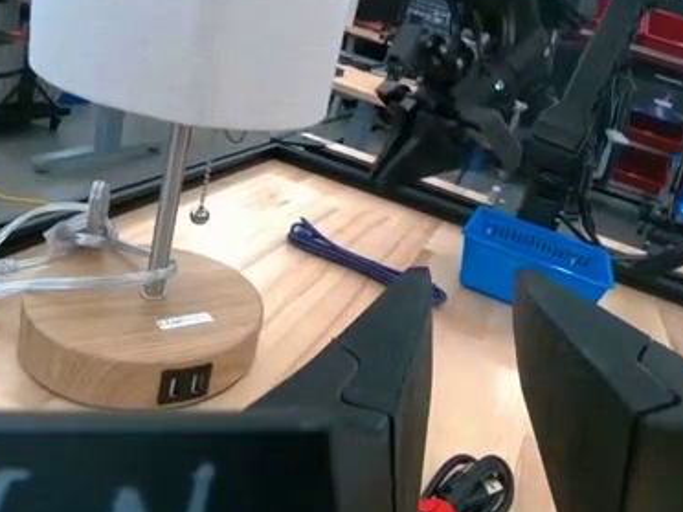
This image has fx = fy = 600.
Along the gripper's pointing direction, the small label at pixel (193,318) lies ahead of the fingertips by 22.0 centimeters.
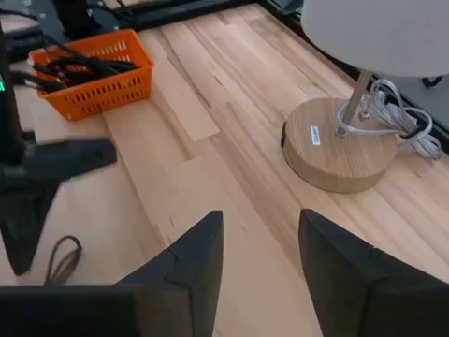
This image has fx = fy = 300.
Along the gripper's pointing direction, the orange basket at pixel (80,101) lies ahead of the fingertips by 31.7 centimeters.
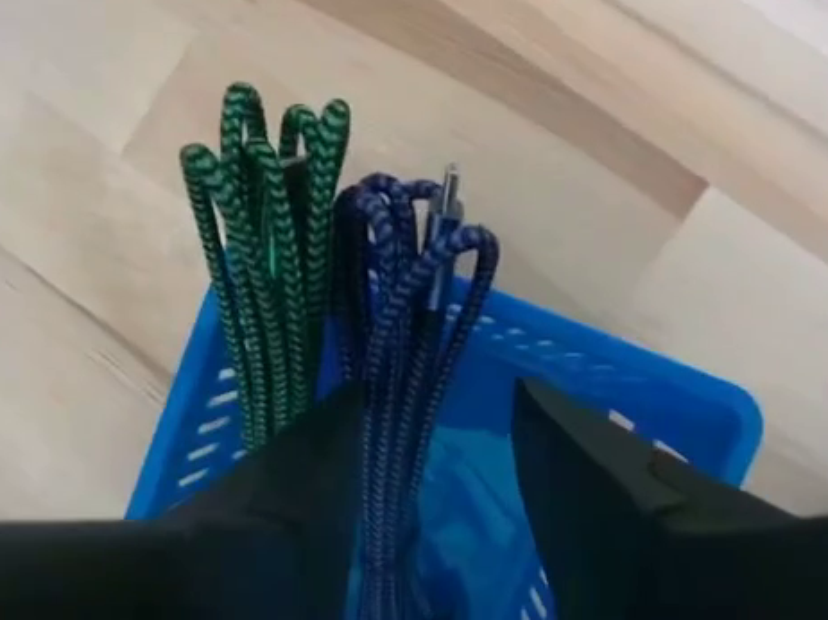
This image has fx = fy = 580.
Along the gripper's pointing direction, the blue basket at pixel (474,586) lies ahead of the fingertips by 3.3 centimeters.
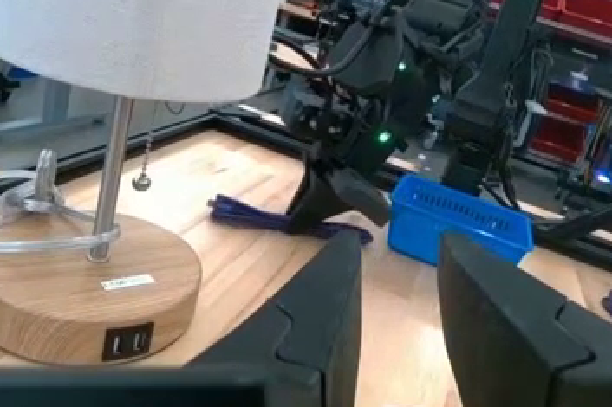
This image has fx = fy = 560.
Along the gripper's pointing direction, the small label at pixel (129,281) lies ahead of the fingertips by 21.6 centimeters.
